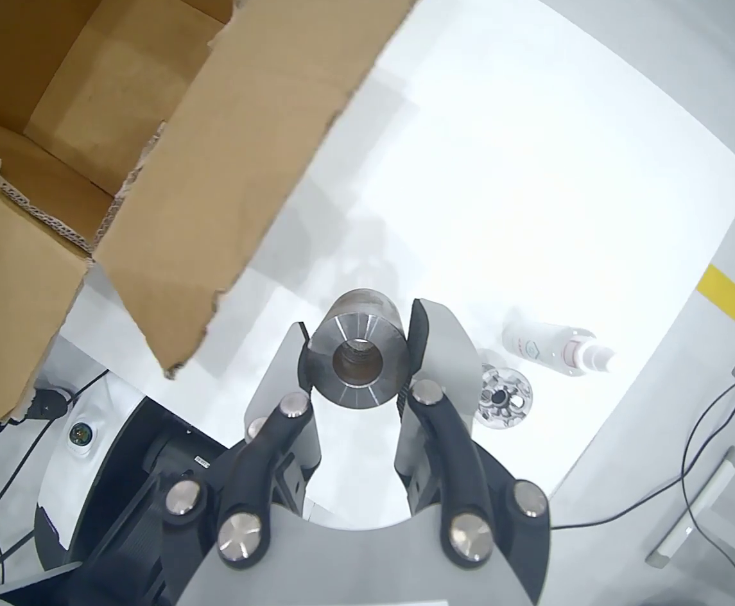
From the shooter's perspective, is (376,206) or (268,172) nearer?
(268,172)

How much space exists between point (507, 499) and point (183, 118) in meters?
0.217

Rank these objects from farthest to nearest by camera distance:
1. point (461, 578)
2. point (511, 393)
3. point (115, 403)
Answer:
point (115, 403) > point (511, 393) > point (461, 578)

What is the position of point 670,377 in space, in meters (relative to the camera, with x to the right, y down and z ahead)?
(0.950, 0.237, 0.899)

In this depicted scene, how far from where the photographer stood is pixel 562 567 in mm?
895

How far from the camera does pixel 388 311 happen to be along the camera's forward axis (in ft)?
0.406

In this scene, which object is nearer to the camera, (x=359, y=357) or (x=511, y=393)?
(x=359, y=357)

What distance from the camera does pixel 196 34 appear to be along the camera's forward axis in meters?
0.325

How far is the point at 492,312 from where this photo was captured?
332 millimetres

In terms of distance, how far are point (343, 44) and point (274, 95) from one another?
0.129 ft

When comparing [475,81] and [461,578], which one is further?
[475,81]

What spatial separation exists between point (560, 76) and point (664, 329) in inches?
11.89

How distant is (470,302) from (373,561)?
30.2cm

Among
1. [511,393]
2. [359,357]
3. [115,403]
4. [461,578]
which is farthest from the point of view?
[115,403]

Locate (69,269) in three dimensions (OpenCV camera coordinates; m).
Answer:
(-0.174, -0.019, 0.174)

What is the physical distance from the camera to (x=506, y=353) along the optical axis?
334mm

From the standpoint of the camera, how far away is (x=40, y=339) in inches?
6.79

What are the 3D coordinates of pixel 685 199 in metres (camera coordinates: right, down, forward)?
(0.354, -0.115, 0.319)

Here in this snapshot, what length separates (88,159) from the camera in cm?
33.2

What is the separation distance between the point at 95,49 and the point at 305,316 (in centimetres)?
38.7

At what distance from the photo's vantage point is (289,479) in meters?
0.080

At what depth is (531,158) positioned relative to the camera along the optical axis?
323mm

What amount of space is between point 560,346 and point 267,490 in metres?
0.243
